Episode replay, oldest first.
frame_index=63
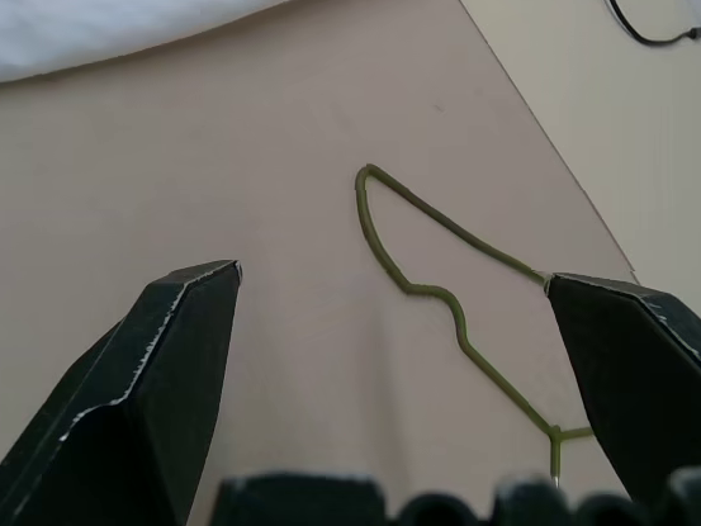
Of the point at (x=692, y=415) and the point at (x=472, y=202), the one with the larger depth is the point at (x=472, y=202).
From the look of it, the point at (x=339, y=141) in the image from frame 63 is 23.1 centimeters from the camera.
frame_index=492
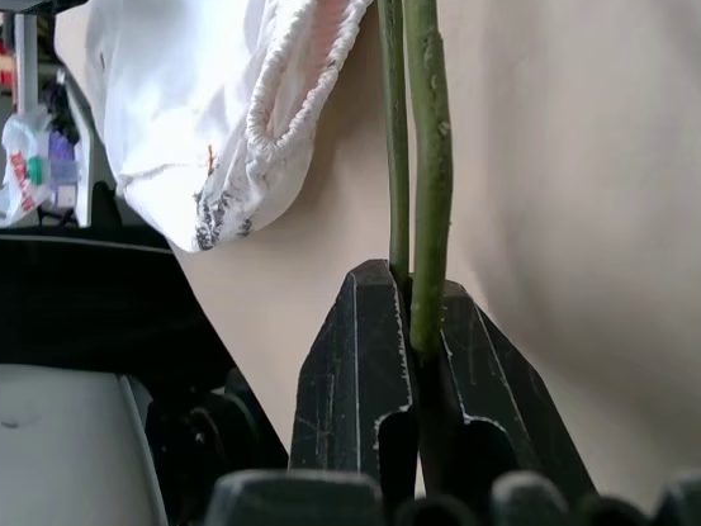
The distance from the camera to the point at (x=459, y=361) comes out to 6.5 centimeters.
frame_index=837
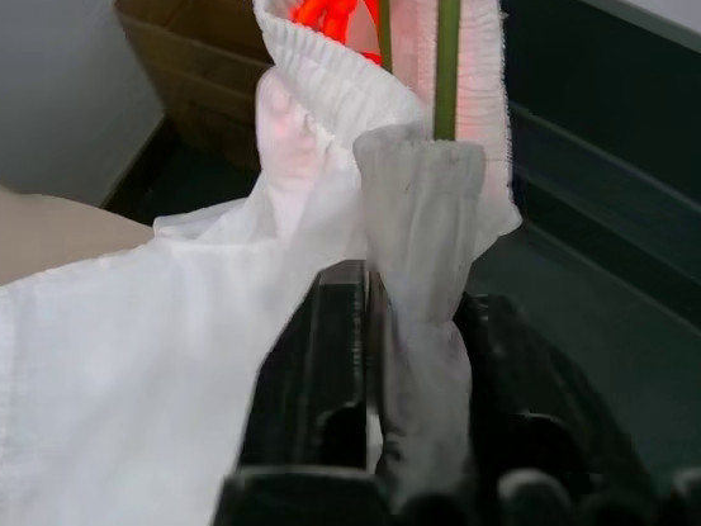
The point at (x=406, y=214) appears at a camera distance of 7.4 centimeters.
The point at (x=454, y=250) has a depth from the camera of 7.3 centimeters.
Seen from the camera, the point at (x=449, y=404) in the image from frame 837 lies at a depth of 6.7 centimeters.
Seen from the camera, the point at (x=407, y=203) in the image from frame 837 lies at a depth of 7.4 centimeters.
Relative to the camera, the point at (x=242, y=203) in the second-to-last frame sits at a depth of 14.8 centimeters.
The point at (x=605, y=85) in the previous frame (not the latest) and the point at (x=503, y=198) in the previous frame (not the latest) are 3.0 centimeters apart.
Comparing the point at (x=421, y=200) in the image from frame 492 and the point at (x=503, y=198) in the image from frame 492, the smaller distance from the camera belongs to the point at (x=421, y=200) in the image from frame 492.
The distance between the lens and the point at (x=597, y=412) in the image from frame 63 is 8.4 centimeters.
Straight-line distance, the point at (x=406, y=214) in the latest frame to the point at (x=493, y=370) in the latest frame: 2.5 centimeters.
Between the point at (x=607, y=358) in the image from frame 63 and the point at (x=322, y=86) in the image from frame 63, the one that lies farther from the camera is the point at (x=322, y=86) in the image from frame 63.
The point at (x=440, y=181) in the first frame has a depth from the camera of 25.9 centimeters.
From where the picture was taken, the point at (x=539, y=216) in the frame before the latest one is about 10.4 centimeters away.
